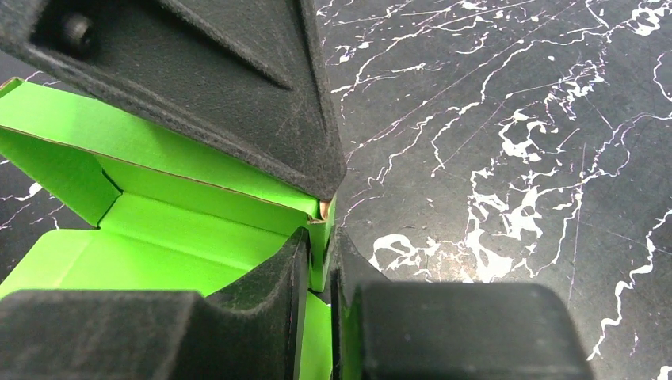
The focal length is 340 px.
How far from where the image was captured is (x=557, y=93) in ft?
0.811

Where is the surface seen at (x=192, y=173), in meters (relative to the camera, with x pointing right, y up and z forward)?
(-0.046, 0.006, 0.110)

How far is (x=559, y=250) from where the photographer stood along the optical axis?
188mm

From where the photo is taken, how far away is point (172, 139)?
11.5 cm

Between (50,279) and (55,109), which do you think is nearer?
(55,109)

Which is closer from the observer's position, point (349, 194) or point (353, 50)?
point (349, 194)

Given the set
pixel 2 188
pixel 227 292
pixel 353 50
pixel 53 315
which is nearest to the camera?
pixel 53 315

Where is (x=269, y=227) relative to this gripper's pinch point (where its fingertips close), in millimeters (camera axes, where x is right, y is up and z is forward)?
(-26, 1, 22)

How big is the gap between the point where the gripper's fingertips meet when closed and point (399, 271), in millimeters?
55

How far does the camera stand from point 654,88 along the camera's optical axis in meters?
0.254

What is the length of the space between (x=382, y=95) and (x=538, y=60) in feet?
0.431

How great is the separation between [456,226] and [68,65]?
180 millimetres

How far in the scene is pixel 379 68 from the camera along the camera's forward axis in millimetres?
252

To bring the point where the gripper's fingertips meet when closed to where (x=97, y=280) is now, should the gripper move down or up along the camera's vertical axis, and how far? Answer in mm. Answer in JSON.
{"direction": "down", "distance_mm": 24}

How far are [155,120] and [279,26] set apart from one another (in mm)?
37

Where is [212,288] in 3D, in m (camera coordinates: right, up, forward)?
(-0.059, -0.046, 0.164)

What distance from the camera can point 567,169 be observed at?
21.5 cm

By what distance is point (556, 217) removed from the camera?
19.8cm

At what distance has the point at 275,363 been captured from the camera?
6.6 cm

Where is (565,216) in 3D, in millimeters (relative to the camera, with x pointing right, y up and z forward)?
(133, -13, 198)

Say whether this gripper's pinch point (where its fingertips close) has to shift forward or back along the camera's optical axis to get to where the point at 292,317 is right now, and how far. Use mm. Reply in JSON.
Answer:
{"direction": "back", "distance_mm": 59}

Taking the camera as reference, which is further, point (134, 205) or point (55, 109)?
point (134, 205)

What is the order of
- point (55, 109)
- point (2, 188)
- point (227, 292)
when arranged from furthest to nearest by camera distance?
1. point (2, 188)
2. point (55, 109)
3. point (227, 292)

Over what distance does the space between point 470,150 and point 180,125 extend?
0.186 m

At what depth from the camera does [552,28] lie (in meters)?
0.283

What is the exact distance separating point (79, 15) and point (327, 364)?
14.9cm

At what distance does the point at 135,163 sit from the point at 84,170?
6.6 centimetres
